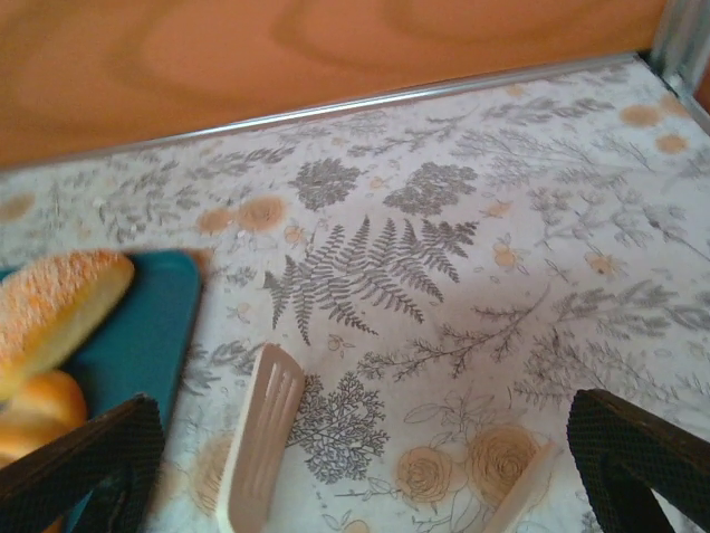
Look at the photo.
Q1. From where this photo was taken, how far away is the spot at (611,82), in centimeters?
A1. roughly 37.8cm

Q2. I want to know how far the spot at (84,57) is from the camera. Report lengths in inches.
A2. roughly 16.5in

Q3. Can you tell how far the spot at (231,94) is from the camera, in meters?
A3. roughly 0.451m

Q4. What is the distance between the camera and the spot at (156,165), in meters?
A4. roughly 0.419m

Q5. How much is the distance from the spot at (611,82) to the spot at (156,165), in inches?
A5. roughly 16.7in

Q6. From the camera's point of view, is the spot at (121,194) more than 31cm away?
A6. yes

